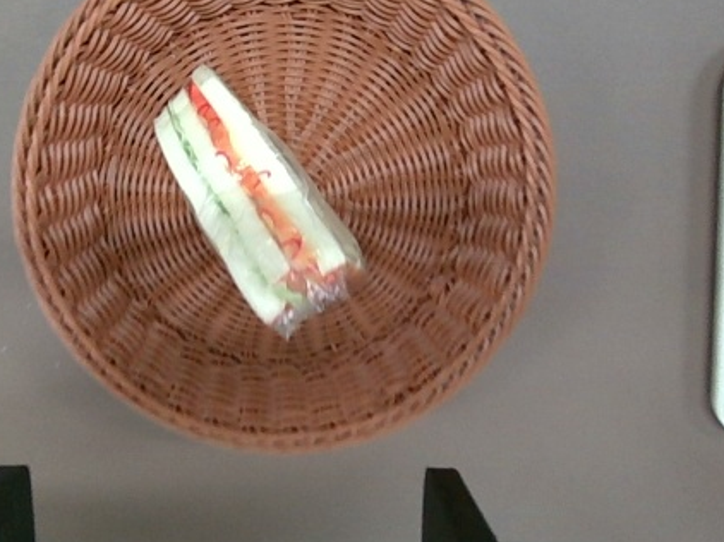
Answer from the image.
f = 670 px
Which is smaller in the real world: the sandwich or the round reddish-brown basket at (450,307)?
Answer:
sandwich
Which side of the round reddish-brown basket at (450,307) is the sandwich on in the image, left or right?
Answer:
left
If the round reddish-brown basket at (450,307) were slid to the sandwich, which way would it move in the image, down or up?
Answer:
up
